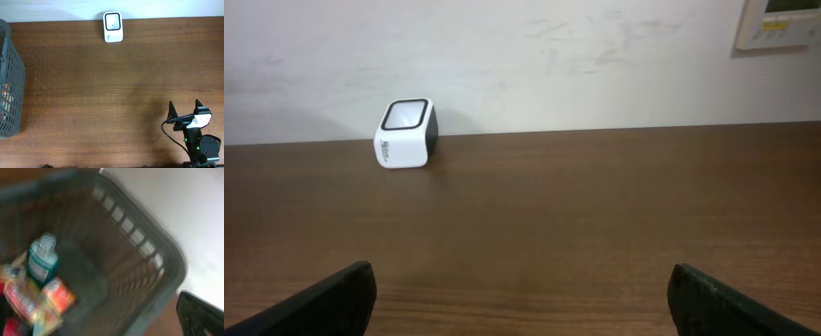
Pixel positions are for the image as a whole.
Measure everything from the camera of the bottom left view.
**tcp to the teal bottle at x=41, y=260 along the approach axis, how far
Use cm. Answer in a sentence.**
The along-axis distance from the fingertips to the teal bottle at x=41, y=260 works out to 23.1 centimetres.

**Robot, how far forward along the approach axis is the small orange packet at x=60, y=295 from your fingertips in cm? Answer in a sentence.**
Projected onto the approach axis, the distance from the fingertips to the small orange packet at x=60, y=295 comes to 25.5 centimetres.

**Tell me the sideways offset of the teal bottle at x=41, y=260 relative to the end effector. Use cm. Answer in a sentence.**
Measured sideways from the fingers, the position of the teal bottle at x=41, y=260 is 10.8 centimetres to the left.

**Left/right offset of the small orange packet at x=60, y=295 with respect to the end effector in cm? Answer in a sentence.**
Seen from the wrist camera, the small orange packet at x=60, y=295 is offset from the fingertips by 8.3 centimetres to the left.

